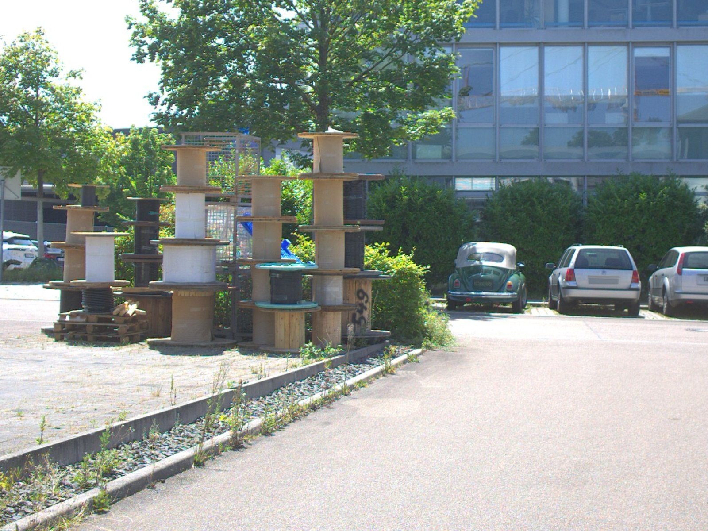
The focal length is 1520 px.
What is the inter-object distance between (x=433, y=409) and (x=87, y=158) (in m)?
27.6

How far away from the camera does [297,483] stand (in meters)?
10.0

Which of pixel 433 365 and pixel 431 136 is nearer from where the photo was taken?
pixel 433 365

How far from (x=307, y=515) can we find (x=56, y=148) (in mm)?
32418

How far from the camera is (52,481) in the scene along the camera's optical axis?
8.86 m

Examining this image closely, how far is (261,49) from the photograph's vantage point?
31.8m

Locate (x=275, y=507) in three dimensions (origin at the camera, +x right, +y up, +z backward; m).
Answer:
(-0.47, -1.45, -9.15)

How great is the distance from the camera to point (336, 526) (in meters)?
8.43

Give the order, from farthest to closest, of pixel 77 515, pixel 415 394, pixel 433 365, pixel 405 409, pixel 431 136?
1. pixel 431 136
2. pixel 433 365
3. pixel 415 394
4. pixel 405 409
5. pixel 77 515

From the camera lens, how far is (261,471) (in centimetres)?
1059

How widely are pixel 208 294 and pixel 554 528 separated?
1189 centimetres

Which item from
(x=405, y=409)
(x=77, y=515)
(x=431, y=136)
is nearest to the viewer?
(x=77, y=515)

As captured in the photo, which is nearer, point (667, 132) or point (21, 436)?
point (21, 436)

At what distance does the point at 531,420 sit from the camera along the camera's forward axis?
13623 millimetres

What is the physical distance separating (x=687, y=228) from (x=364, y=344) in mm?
19963

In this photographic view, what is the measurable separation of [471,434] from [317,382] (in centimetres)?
369

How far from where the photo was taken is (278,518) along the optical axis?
8.74 metres

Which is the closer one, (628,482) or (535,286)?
(628,482)

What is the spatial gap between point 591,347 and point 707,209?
637 inches

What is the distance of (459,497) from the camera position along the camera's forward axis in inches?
373

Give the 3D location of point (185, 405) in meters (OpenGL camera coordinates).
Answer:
(-1.38, -1.13, -12.38)

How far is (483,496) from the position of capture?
372 inches

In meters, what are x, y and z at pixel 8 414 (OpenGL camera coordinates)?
(-2.75, -1.18, -12.01)
